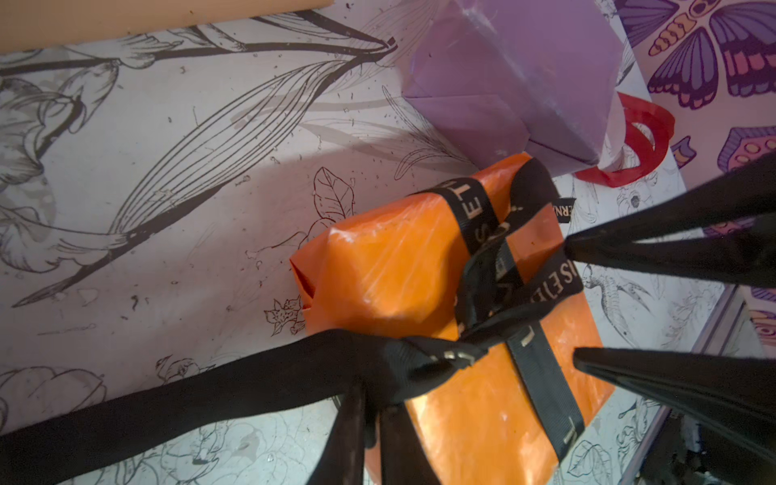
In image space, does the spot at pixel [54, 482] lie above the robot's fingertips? no
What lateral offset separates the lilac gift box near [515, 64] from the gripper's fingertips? 86 millimetres to the right
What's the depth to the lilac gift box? 165 millimetres
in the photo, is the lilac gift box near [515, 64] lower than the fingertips no
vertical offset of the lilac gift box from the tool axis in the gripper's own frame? 102 millimetres up
